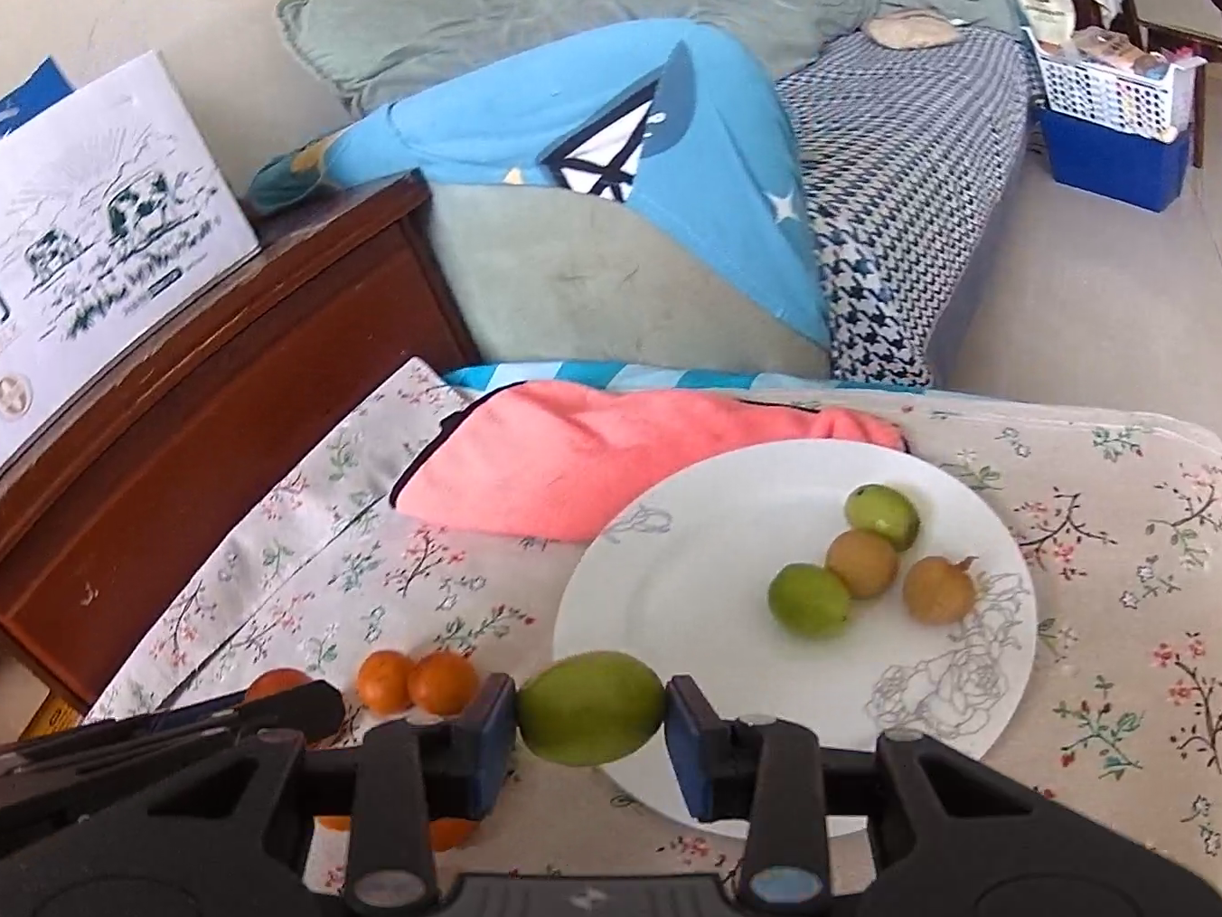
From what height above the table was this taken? 23.6 centimetres
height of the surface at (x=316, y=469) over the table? 3.0 centimetres
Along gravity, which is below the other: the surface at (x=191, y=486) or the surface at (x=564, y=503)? the surface at (x=564, y=503)
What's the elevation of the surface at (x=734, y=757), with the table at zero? 14.3 centimetres
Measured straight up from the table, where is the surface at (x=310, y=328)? 11.0 centimetres
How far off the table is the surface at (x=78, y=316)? 22.3 centimetres
